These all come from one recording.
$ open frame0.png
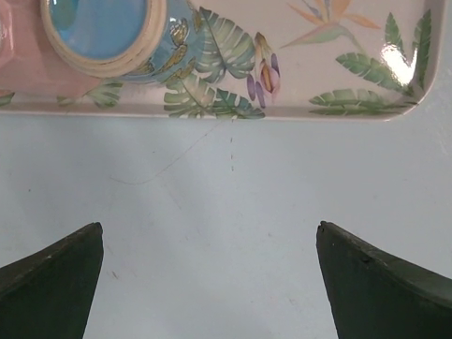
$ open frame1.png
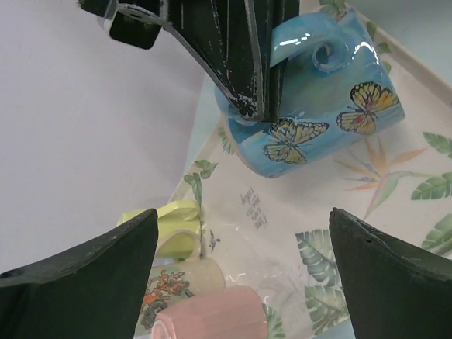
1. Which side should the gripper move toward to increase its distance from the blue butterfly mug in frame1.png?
Left
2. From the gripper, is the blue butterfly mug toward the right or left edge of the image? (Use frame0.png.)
Left
